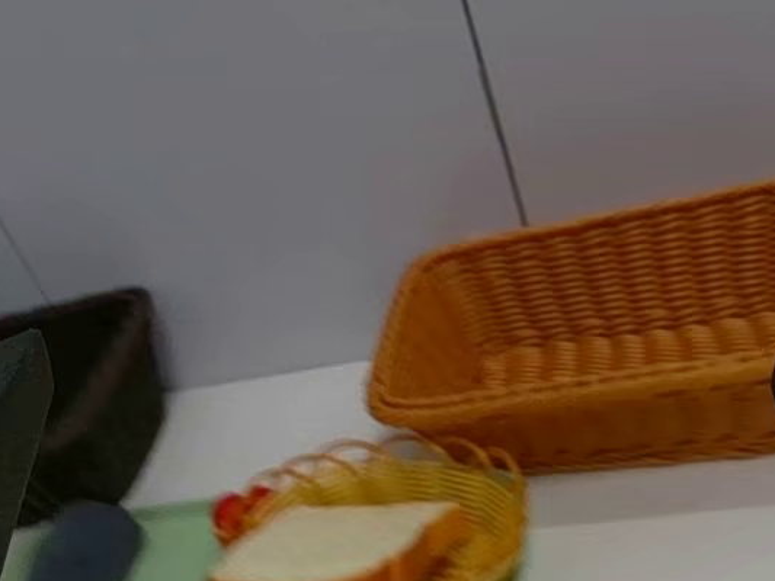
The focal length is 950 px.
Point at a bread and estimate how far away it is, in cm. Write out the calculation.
Location: (323, 564)
Opposite edges: (213, 569), (436, 562)
Apparent span = sqrt((436 - 213)^2 + (569 - 562)^2) = 223 px
Physical span: about 11.5 cm
Depth = focal length * physical span / apparent span = 950 * 11.5 / 223 = 49.0 cm
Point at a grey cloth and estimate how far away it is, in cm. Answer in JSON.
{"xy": [90, 549], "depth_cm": 60.7}
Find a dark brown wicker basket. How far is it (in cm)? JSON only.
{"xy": [103, 426], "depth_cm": 67.7}
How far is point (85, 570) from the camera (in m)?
0.595
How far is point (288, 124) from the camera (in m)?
0.640
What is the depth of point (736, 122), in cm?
57.1
